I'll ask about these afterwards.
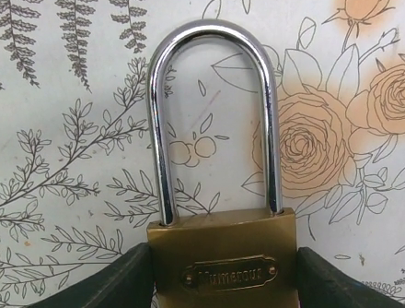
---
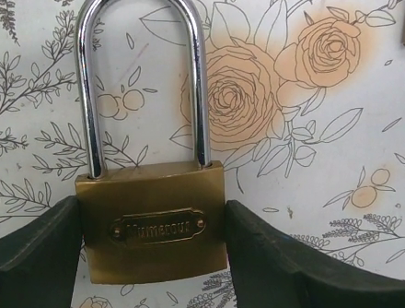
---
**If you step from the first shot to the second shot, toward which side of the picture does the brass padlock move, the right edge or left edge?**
Left edge.

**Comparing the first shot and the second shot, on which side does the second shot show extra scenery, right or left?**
Right.

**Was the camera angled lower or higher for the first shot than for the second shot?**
Higher.

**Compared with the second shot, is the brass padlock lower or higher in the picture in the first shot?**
Lower.

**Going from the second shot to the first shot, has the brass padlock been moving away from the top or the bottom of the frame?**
The top.

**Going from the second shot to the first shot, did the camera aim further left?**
Yes.

